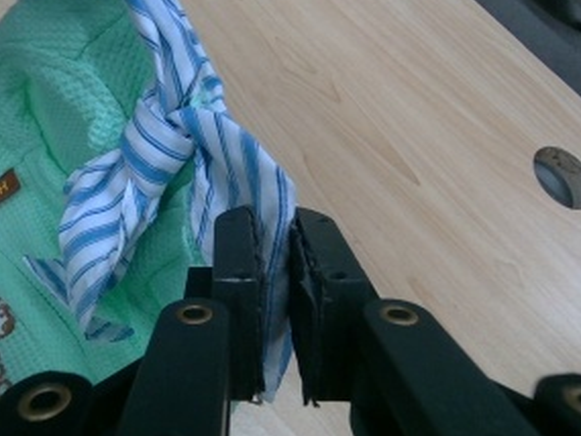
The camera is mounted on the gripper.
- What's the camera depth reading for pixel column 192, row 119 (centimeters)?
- 9.2 centimetres
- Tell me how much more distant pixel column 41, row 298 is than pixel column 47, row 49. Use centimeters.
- 6.5 centimetres
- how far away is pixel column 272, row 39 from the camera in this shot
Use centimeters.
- 29.1 centimetres
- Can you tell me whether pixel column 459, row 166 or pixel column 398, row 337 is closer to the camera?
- Pixel column 398, row 337
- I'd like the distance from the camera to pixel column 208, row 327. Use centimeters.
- 6.4 centimetres
